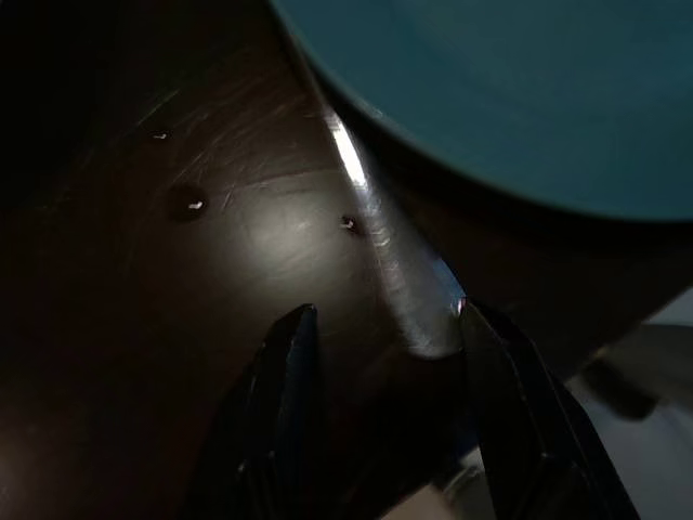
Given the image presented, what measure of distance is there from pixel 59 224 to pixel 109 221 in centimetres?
1.4

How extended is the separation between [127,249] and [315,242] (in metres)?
0.05

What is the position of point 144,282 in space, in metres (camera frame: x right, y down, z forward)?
(-0.057, 0.007, 0.119)

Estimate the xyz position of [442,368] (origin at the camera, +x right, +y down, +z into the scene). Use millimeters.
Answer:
(24, 30, 116)

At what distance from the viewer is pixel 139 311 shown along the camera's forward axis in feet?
0.39

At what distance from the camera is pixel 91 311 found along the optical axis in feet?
0.38

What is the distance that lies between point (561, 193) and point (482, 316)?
37 millimetres

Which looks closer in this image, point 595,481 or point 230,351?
point 595,481

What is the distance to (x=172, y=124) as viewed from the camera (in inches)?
4.94

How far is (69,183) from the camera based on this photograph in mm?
121

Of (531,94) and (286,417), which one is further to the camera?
(531,94)

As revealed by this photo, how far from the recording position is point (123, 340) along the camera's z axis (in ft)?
0.38

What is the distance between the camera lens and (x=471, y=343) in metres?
0.10

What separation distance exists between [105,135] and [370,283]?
0.286 feet

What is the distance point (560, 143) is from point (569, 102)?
16mm

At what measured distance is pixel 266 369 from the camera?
8.2 cm

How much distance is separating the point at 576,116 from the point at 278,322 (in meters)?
0.10

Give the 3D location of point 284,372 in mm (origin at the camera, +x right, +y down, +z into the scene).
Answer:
(-13, 21, 81)

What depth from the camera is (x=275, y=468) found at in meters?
0.07

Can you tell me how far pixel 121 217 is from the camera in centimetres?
12.1

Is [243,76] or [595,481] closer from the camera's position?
[595,481]
